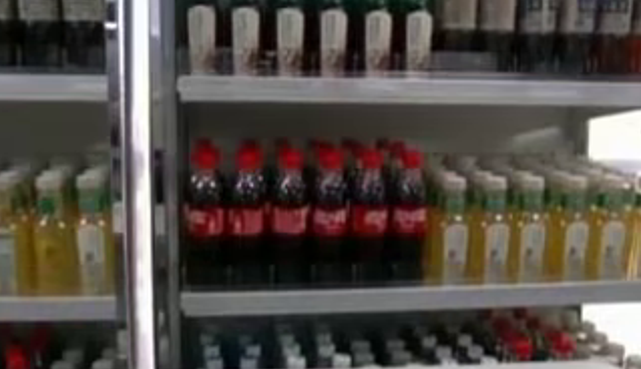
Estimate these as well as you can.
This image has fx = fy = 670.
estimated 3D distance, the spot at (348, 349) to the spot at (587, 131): 76.0 cm.
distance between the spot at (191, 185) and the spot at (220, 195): 5.0 cm.
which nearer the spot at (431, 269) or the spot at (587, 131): The spot at (431, 269).
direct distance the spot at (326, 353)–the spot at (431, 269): 24.5 cm.
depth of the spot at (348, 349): 129.8 cm.
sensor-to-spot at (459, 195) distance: 118.1 cm.
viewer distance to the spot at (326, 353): 120.4 cm.
